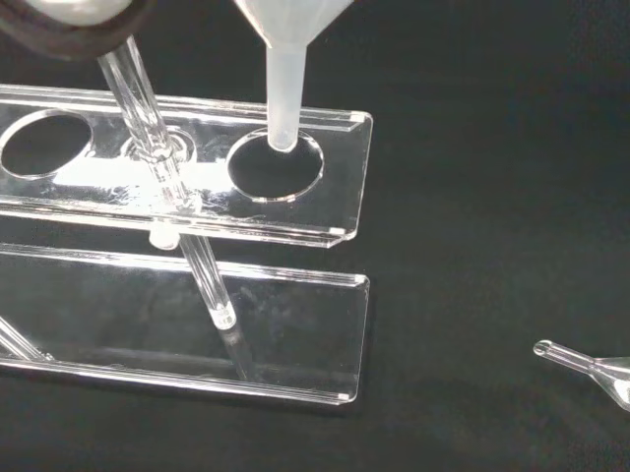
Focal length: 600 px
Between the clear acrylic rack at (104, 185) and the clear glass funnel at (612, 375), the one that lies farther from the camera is the clear glass funnel.
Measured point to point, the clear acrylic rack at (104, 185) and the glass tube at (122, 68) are 0.061 m apart.
